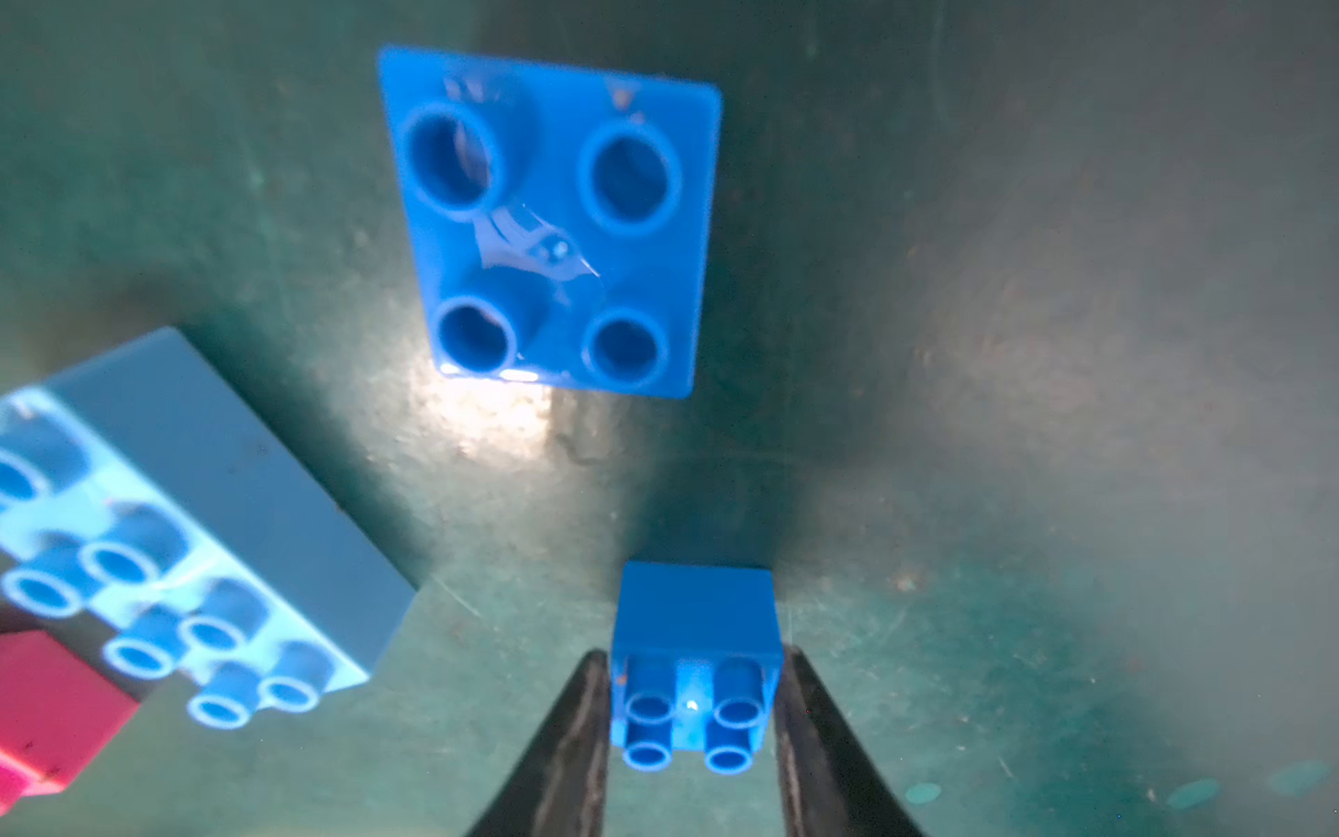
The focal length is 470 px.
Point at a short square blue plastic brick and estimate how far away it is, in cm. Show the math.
Pixel: (555, 167)
Edges: (405, 208), (707, 241)
Apparent size = √((707 − 405)² + (241 − 208)²) = 304 px
Real size ≈ 3.5 cm
Depth = focal length × real size ÷ apparent size = 470 × 3.5 ÷ 304 = 5.4 cm
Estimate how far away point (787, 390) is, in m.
0.083
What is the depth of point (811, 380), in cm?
8.2
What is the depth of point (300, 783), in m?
0.154
